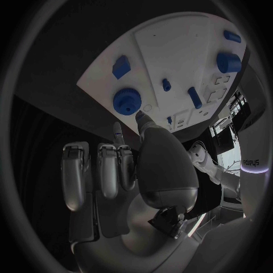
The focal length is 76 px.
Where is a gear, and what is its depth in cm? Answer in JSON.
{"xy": [127, 100], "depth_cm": 13.9}
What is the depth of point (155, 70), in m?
0.098
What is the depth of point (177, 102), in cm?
16.4
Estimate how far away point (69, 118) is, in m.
0.173
